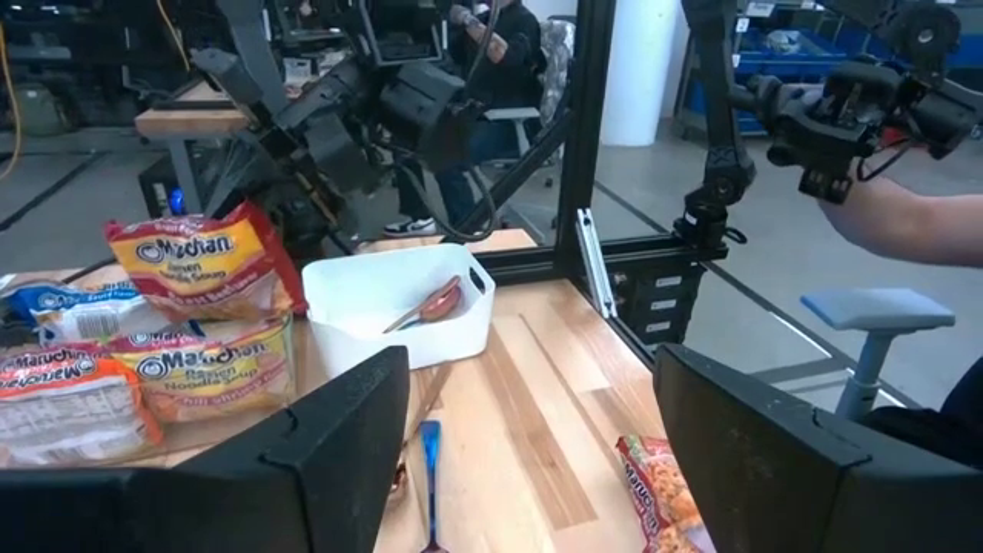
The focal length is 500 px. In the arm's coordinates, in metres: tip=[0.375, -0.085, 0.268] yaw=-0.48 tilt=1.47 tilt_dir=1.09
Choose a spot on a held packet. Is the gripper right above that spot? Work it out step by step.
Held packet: at (192, 254)
Spot straight below the gripper: below the picture
Error right in the picture ≈ -0.251 m
Error up in the picture ≈ 0.275 m
Picture right, in the arm's axes = (cos(yaw), sin(yaw)) = (cos(-0.48), sin(-0.48)) = (0.887, -0.462)
Picture up, in the arm's axes = (-sin(yaw), cos(yaw)) = (0.462, 0.887)
Move = error right * picture right + error up * picture up = -0.251 * (0.887, -0.462) + 0.275 * (0.462, 0.887) = (-0.096, 0.360) m
Goal = tip + move = (0.375, -0.085) + (-0.096, 0.360) = (0.279, 0.275) m
Length of the move = sqrt((-0.096)^2 + 0.360^2) = 0.373 m
Lined up (within 0.02 m)? 0.373 >= 0.02, so no
